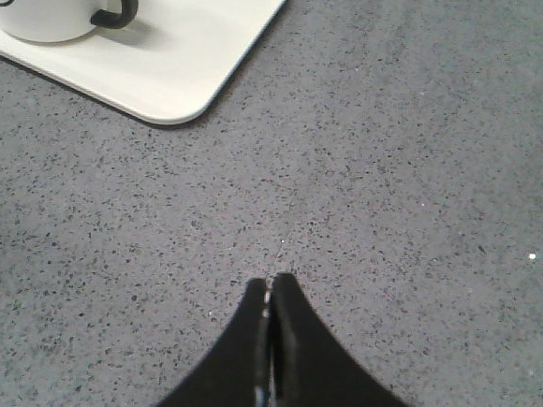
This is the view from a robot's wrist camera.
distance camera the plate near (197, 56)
~36.8 centimeters

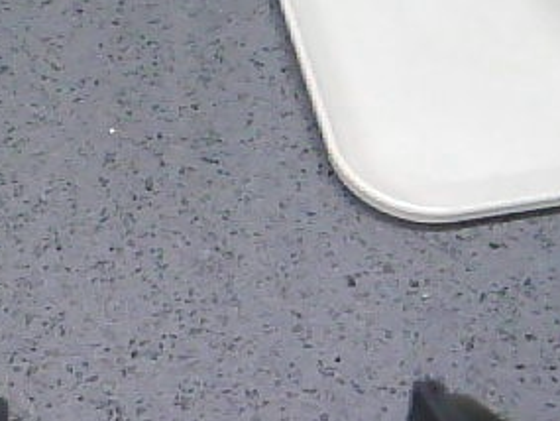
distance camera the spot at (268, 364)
~29.2 centimeters

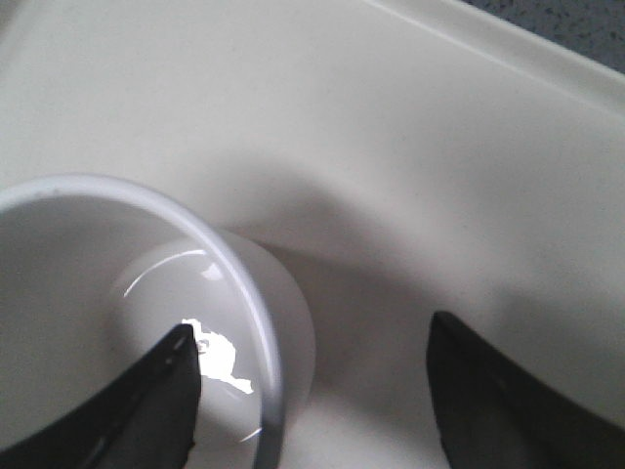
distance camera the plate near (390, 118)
~18.2 centimeters

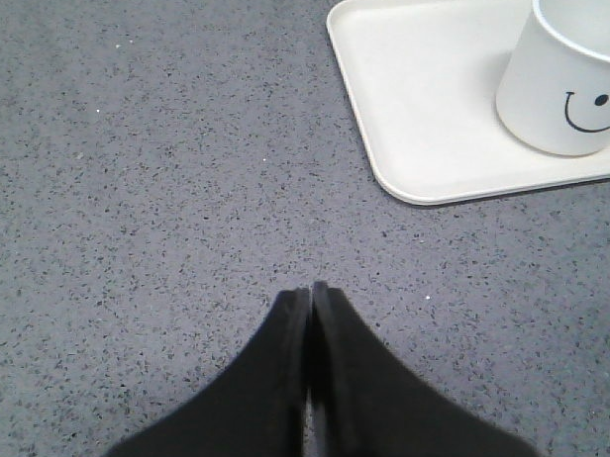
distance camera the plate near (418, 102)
~36.9 centimeters

